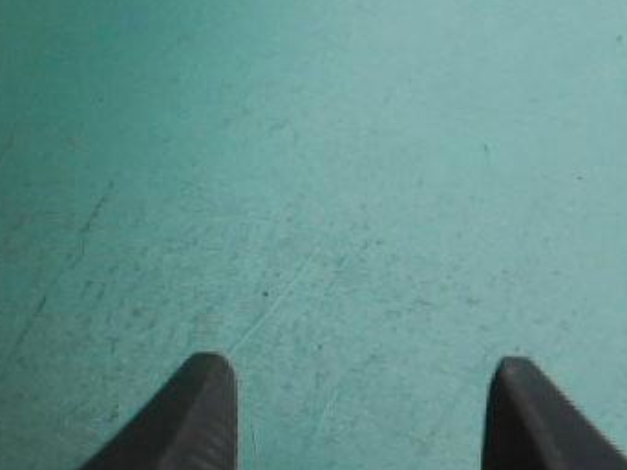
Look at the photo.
Prompt: What's the z-distance of the surface at (412, 178) from the camera?
Options: 0.85 m | 0.40 m | 1.83 m
Response: 0.40 m

Prompt: What distance is the surface at (287, 251) from the camera at?
Options: 1.51 m | 0.39 m | 0.61 m | 0.96 m
Response: 0.39 m

Prompt: farther from camera: the surface at (556, 430) than the surface at (478, 214)?
Options: No | Yes
Response: No

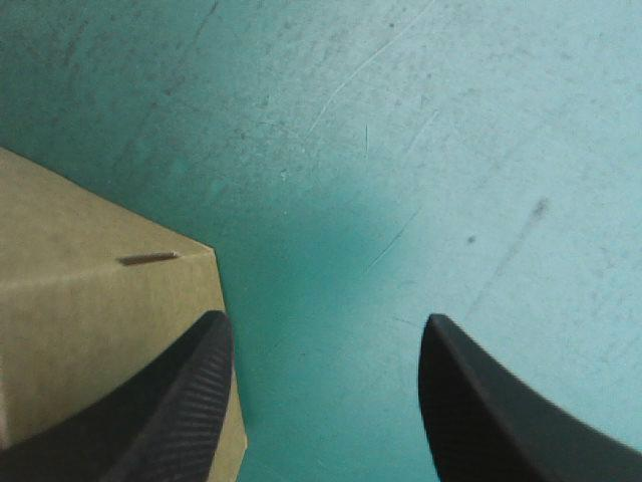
Prompt: What's the z-distance of the surface at (364, 53) from the camera?
Options: 0.25 m | 0.84 m | 0.14 m | 0.46 m
Response: 0.25 m

Prompt: What distance is the surface at (609, 289) from the camera at?
Options: 0.26 m | 0.52 m | 0.12 m | 0.06 m
Response: 0.26 m

Prompt: farther from camera: the surface at (455, 371) than the surface at (419, 20)?
Options: No | Yes
Response: No

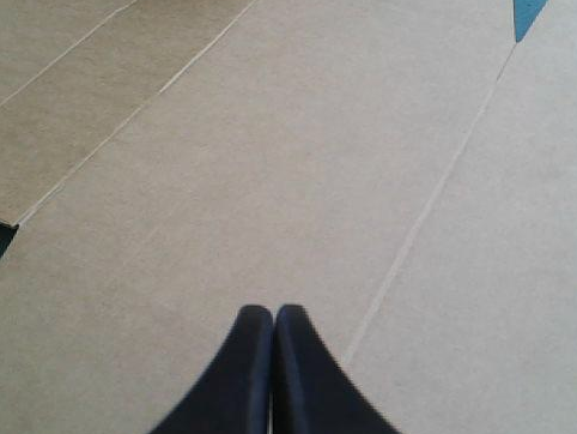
Prompt: What's the z-distance of the surface at (20, 332) from the camera?
Options: 0.48 m | 0.10 m | 0.28 m | 0.17 m
Response: 0.28 m

Prompt: What distance is the surface at (576, 205) from the camera at?
Options: 0.32 m | 0.15 m | 0.07 m
Response: 0.32 m

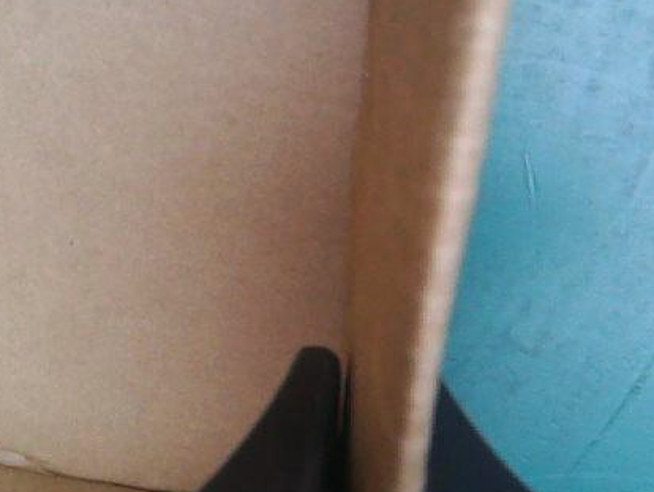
Prompt: What's the z-distance of the surface at (119, 450) from the camera?
Options: 0.09 m | 0.13 m | 0.19 m | 0.29 m
Response: 0.19 m

Prompt: What distance is the surface at (293, 304) from the camera at?
Options: 0.09 m | 0.02 m | 0.18 m | 0.05 m
Response: 0.18 m

